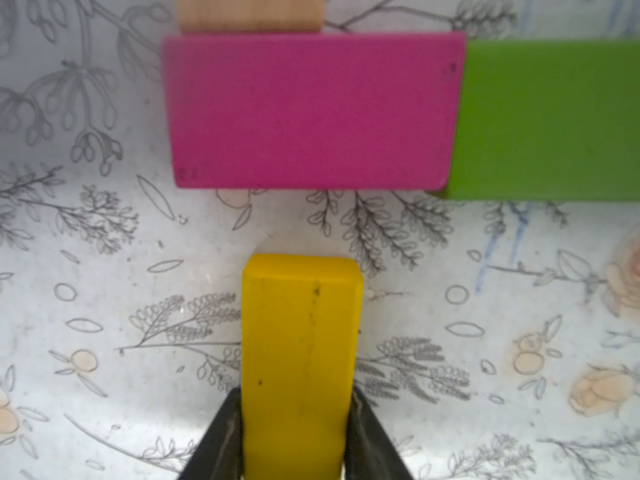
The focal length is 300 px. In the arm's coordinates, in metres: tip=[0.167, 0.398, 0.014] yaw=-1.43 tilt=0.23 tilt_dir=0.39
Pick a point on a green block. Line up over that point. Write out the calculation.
Green block: at (589, 119)
Going straight down, the gripper lands at: (295, 403)
Gap right in the picture: about 0.061 m
Gap up in the picture: about 0.079 m
Picture right, in the arm's axes = (cos(yaw), sin(yaw)) = (cos(-1.43), sin(-1.43)) = (0.140, -0.990)
Picture up, in the arm's axes = (-sin(yaw), cos(yaw)) = (0.990, 0.140)
Move = gap right * picture right + gap up * picture up = 0.061 * (0.140, -0.990) + 0.079 * (0.990, 0.140) = (0.087, -0.049) m
New position = tip + move = (0.167, 0.398) + (0.087, -0.049) = (0.254, 0.349) m
Distance to move = sqrt(0.087^2 + (-0.049)^2) = 0.100 m
Lined up before the move (within 0.02 m)? 0.100 >= 0.02, so no
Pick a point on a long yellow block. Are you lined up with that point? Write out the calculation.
Long yellow block: at (301, 360)
Going straight down, the gripper lands at: (295, 403)
Gap right in the picture: about 0.002 m
Gap up in the picture: about 0.023 m
Picture right, in the arm's axes = (cos(yaw), sin(yaw)) = (cos(-1.43), sin(-1.43)) = (0.140, -0.990)
Picture up, in the arm's axes = (-sin(yaw), cos(yaw)) = (0.990, 0.140)
Move = gap right * picture right + gap up * picture up = 0.002 * (0.140, -0.990) + 0.023 * (0.990, 0.140) = (0.023, 0.001) m
New position = tip + move = (0.167, 0.398) + (0.023, 0.001) = (0.190, 0.399) m
Distance to move = sqrt(0.023^2 + 0.001^2) = 0.023 m
Lined up (within 0.02 m)? 0.023 >= 0.02, so no
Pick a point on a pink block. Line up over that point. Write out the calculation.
Pink block: at (312, 110)
Going straight down, the gripper lands at: (295, 403)
Gap right in the picture: about 0.004 m
Gap up in the picture: about 0.080 m
Picture right, in the arm's axes = (cos(yaw), sin(yaw)) = (cos(-1.43), sin(-1.43)) = (0.140, -0.990)
Picture up, in the arm's axes = (-sin(yaw), cos(yaw)) = (0.990, 0.140)
Move = gap right * picture right + gap up * picture up = 0.004 * (0.140, -0.990) + 0.080 * (0.990, 0.140) = (0.080, 0.007) m
New position = tip + move = (0.167, 0.398) + (0.080, 0.007) = (0.247, 0.405) m
Distance to move = sqrt(0.080^2 + 0.007^2) = 0.080 m
Lined up before the move (within 0.02 m)? 0.080 >= 0.02, so no
